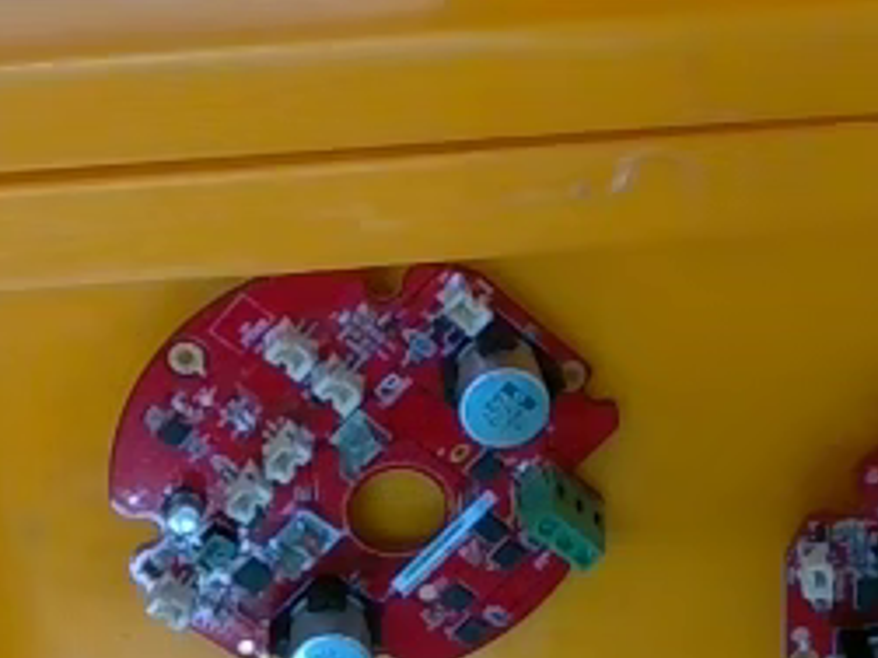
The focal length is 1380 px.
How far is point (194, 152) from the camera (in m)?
0.18
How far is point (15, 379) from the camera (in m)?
0.26
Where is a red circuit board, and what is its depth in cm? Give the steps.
Pixel: (211, 407)
Endpoints: (113, 469), (575, 469)
Size in pixels = 575 - 113 = 462 px
True size ~ 8.6 cm
Distance = focal length * true size / size in pixels = 1380 * 8.6 / 462 = 25.7 cm
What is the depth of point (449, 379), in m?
0.25
